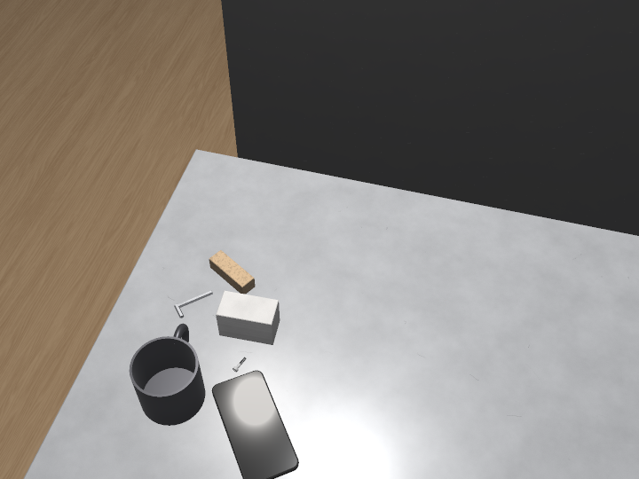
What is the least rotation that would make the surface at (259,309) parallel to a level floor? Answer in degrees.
about 0°

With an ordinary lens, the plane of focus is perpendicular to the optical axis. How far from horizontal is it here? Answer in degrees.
about 39°

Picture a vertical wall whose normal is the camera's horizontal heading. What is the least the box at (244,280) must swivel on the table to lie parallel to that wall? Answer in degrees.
about 44°

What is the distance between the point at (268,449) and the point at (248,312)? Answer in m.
about 0.18 m

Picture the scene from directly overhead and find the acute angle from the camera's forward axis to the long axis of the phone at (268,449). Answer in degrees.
about 23°

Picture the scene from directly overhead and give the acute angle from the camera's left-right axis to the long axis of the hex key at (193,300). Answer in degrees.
about 28°

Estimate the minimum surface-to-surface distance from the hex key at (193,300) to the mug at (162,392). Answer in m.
about 0.05 m

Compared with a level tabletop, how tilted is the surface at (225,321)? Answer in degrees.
about 89°

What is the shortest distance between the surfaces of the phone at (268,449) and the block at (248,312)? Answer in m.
about 0.04 m

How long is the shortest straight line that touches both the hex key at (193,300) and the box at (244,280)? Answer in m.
about 0.03 m

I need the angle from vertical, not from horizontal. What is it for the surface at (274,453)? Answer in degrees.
about 90°

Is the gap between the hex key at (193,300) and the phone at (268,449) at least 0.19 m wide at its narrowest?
no

